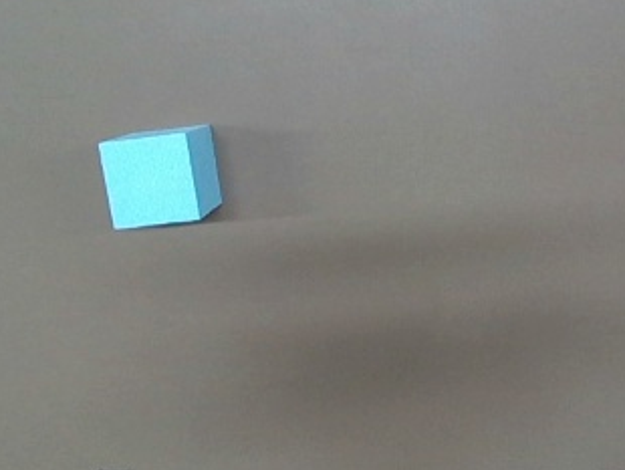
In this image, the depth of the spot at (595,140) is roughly 21.4 in.
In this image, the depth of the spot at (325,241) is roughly 23.3 in.
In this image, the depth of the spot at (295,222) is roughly 23.3 in.
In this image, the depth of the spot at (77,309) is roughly 24.9 in.
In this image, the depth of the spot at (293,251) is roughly 23.5 in.
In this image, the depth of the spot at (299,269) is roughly 23.6 in.
